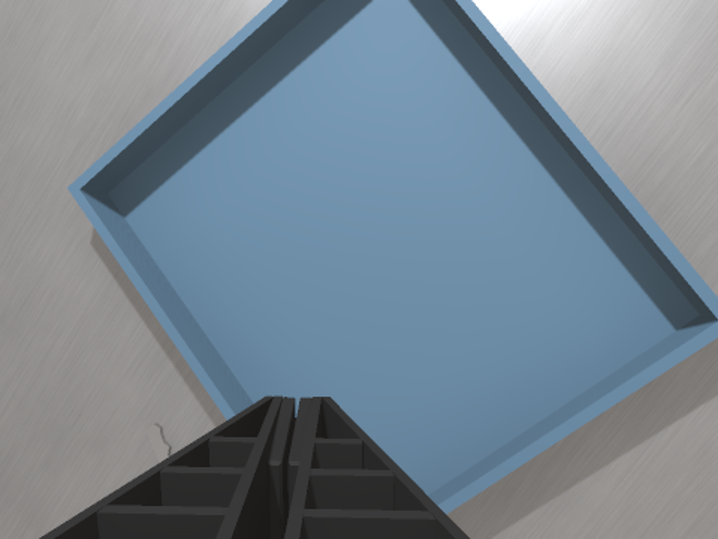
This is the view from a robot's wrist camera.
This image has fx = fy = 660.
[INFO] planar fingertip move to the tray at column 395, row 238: right by 0.029 m, up by 0.009 m
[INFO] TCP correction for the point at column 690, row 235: right by 0.145 m, up by 0.014 m
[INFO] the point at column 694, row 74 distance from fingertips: 0.230 m
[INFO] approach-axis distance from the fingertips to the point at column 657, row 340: 0.140 m
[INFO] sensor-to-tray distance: 0.289 m
